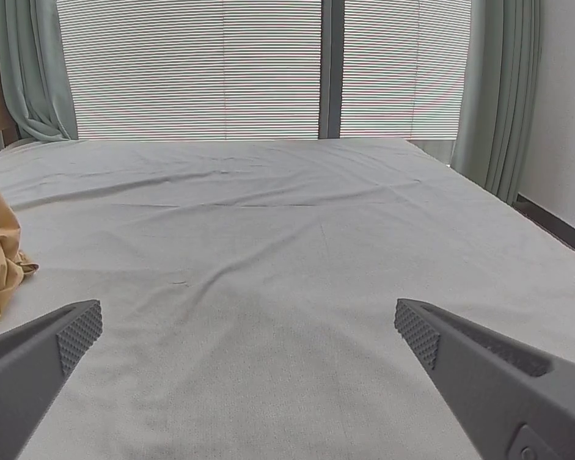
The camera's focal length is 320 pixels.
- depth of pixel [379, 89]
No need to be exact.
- 1.4 m
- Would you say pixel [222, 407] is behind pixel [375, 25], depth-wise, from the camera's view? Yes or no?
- No
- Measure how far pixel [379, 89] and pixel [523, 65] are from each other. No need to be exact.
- 0.8 m
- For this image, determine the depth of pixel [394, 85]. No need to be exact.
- 1.4 m
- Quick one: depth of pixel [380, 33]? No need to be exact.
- 1.3 m
